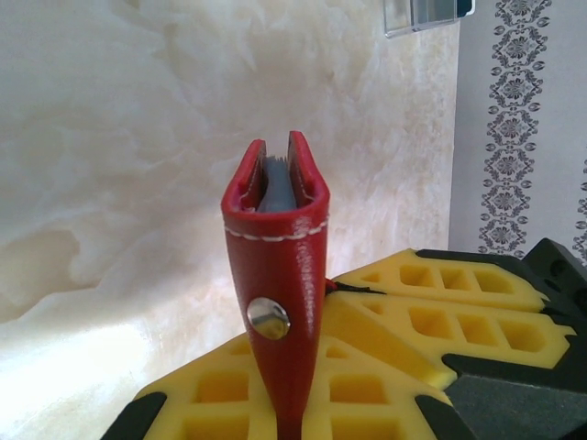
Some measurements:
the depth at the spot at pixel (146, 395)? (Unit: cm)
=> It's roughly 6.2 centimeters from the lens.
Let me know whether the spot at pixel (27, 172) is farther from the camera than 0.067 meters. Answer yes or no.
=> yes
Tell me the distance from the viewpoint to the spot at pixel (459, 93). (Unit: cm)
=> That's 59.6 centimeters.
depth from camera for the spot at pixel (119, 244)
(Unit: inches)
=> Approximately 5.8 inches.
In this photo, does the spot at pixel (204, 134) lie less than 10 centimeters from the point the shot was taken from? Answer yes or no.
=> no
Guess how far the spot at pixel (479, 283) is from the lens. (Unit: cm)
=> Roughly 11.6 centimeters.
